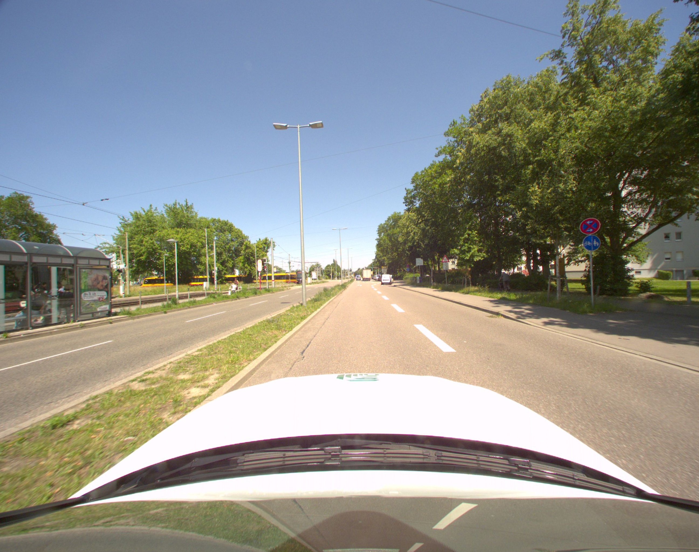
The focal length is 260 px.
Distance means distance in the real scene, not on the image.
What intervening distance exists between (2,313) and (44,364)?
17.2 ft

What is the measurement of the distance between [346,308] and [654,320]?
10.4 meters

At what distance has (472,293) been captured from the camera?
18182 millimetres

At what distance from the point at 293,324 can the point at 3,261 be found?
9156mm

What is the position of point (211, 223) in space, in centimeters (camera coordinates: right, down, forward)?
(-4164, -1466, 7635)

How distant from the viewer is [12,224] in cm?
5947

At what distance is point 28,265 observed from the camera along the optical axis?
28.6 ft

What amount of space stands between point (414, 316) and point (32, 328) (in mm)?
13115

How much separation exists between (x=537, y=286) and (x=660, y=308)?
10.1m

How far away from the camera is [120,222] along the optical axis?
56.2 m

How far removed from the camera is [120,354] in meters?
5.88

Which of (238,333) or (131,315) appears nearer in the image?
(238,333)

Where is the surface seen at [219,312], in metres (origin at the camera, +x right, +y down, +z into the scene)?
(-7.00, 1.94, 13.55)

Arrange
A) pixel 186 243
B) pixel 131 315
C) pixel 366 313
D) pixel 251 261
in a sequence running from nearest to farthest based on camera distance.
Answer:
pixel 366 313 → pixel 131 315 → pixel 186 243 → pixel 251 261

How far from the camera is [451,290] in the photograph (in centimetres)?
2251

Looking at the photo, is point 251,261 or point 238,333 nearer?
point 238,333

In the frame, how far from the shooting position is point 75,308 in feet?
33.0

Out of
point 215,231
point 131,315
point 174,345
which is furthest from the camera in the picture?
point 215,231

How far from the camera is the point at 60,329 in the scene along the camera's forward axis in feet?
30.0

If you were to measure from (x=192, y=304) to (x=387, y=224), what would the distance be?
65.3 m

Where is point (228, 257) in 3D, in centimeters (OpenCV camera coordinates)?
(-3402, -459, 7032)

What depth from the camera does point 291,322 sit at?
325 inches
